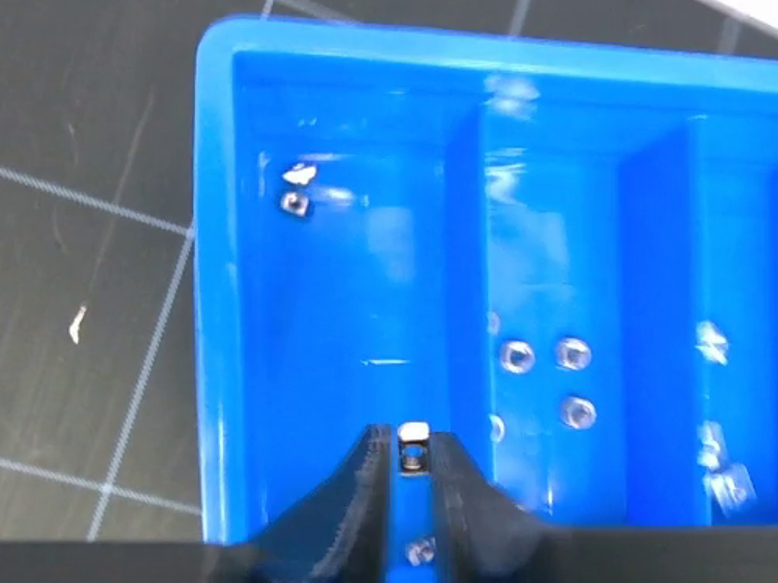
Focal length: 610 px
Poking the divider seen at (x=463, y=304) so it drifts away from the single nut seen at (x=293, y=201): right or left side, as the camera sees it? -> left
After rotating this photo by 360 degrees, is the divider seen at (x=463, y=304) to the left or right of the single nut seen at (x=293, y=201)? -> right
